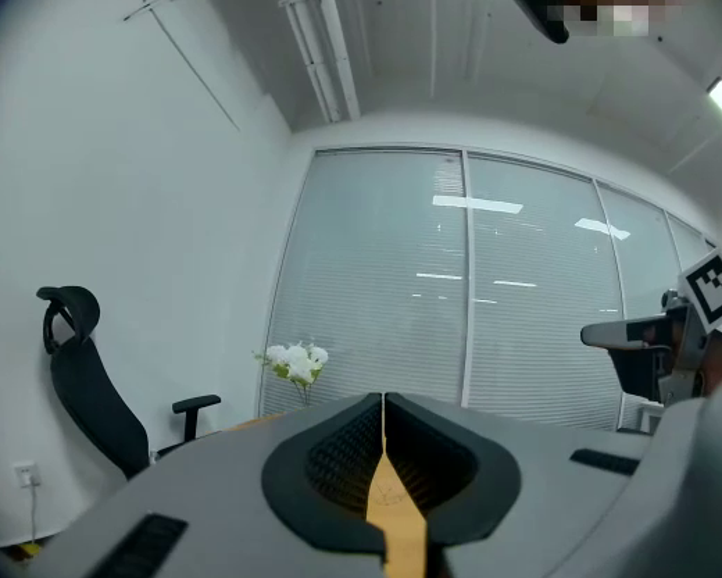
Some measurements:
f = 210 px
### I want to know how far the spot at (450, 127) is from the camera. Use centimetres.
~128.0 centimetres.

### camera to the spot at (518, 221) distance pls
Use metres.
~1.021 metres.

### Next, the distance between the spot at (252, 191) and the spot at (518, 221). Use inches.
~65.9 inches.

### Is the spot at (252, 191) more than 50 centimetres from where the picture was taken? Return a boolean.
True

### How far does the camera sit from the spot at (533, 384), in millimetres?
~797 millimetres.

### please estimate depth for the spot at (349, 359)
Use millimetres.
~1043 millimetres.

